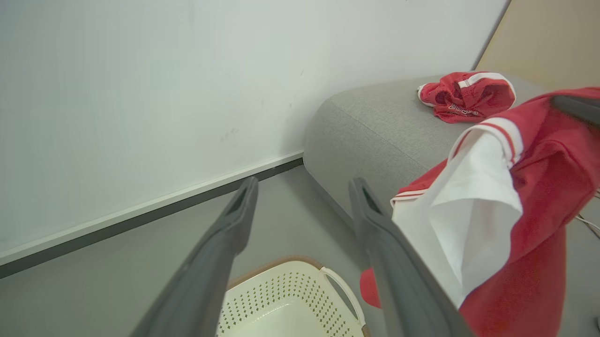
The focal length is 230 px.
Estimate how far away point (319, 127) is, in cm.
59.8
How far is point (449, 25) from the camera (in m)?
0.90
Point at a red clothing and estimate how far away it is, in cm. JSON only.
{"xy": [469, 96], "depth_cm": 45.8}
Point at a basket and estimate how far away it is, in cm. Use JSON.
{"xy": [284, 302], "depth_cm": 50.6}
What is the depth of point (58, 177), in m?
0.43
